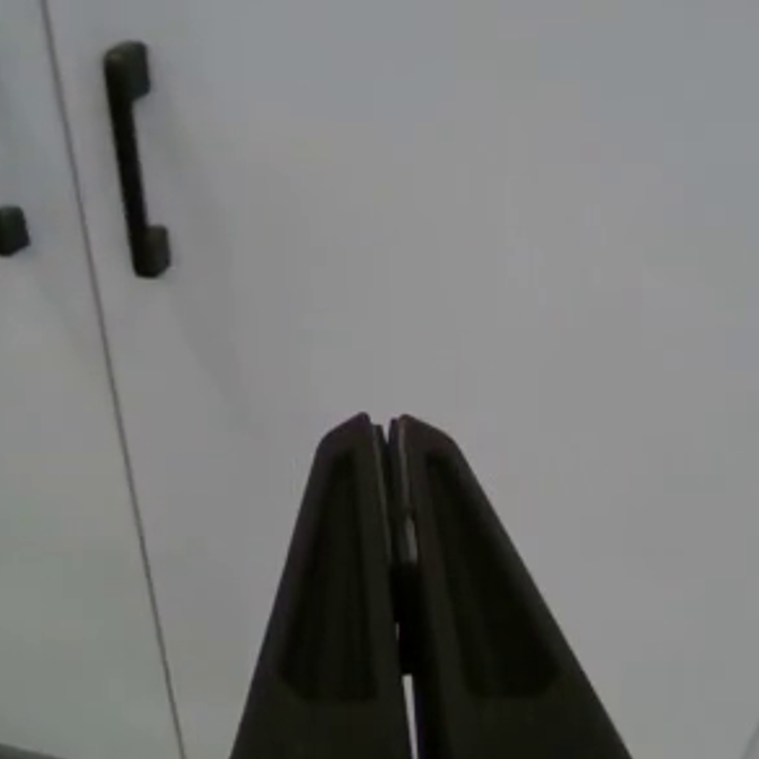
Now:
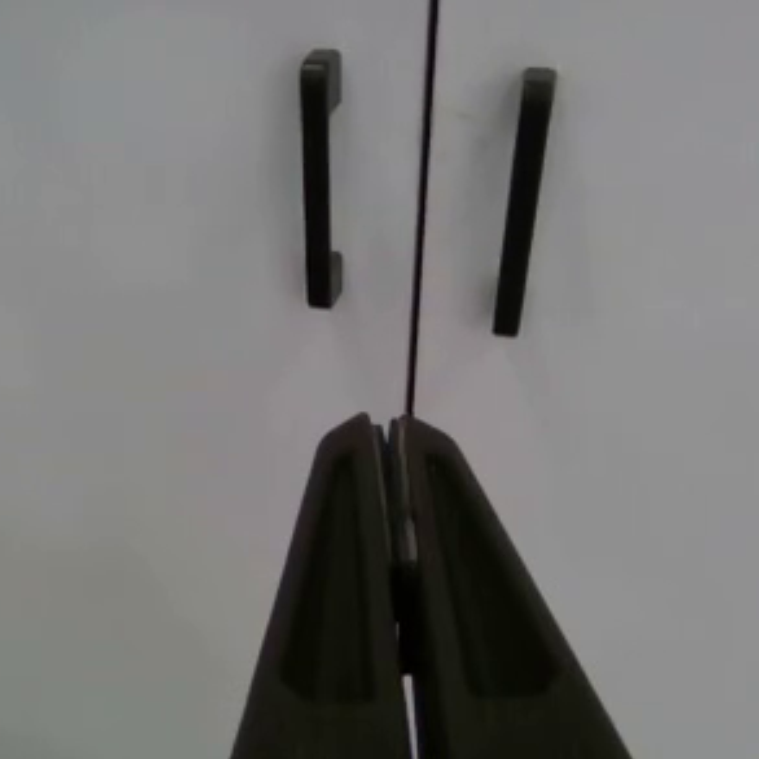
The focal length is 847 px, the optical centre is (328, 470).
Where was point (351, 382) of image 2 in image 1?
[52, 325]
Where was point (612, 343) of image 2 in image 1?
[248, 285]
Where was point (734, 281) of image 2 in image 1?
[330, 226]
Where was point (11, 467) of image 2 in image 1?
out of view
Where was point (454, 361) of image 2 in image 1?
[127, 304]
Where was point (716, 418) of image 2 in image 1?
[349, 353]
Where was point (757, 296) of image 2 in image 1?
[353, 240]
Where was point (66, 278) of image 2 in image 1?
out of view
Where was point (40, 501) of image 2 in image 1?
out of view
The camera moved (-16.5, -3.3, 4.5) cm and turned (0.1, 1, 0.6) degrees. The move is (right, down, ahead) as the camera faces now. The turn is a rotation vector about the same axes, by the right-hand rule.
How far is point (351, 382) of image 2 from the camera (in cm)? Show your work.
In image 1: (52, 325)
Lens distortion: small
Corrected for the turn = (52, 325) rotated by (-0.1, -1, -0.6) degrees = (34, 329)
Parallax in x = 34 - 351 = -317 px
Pixels from centre = 34 - 328 = -294 px
Depth = (focal length · move right - pixels from centre · move ahead) / parallax = (847 · (-16.5) - (-294) · 4.5) / (-317) = (-13975.5 - (-1323)) / (-317) = -12652.5 / (-317) = 39.9 cm
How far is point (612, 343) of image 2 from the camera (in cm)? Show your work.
In image 1: (248, 285)
Lens distortion: small
Corrected for the turn = (248, 285) rotated by (-0.1, -1, -0.6) degrees = (231, 287)
Parallax in x = 231 - 612 = -381 px
Pixels from centre = 231 - 328 = -97 px
Depth = (focal length · move right - pixels from centre · move ahead) / parallax = (847 · (-16.5) - (-97) · 4.5) / (-381) = (-13975.5 - (-436.5)) / (-381) = -13539 / (-381) = 35.5 cm
